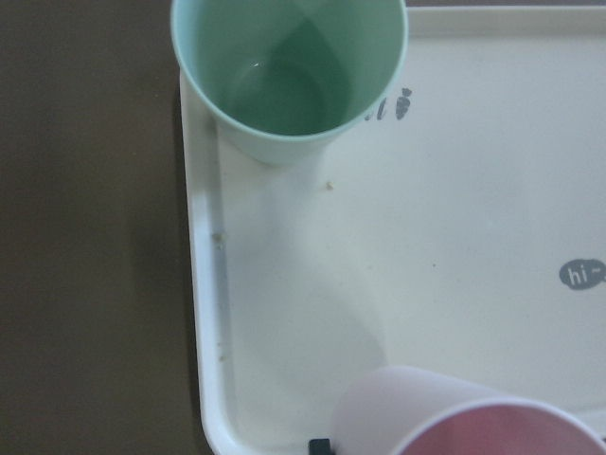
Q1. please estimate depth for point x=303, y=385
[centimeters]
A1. 21.4

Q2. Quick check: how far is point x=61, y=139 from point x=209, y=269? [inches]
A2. 3.7

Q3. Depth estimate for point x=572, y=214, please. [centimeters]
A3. 23.6

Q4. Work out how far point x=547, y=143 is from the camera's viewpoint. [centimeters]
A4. 23.7

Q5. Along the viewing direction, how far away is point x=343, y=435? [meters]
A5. 0.181

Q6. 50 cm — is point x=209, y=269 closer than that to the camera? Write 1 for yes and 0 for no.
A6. 1

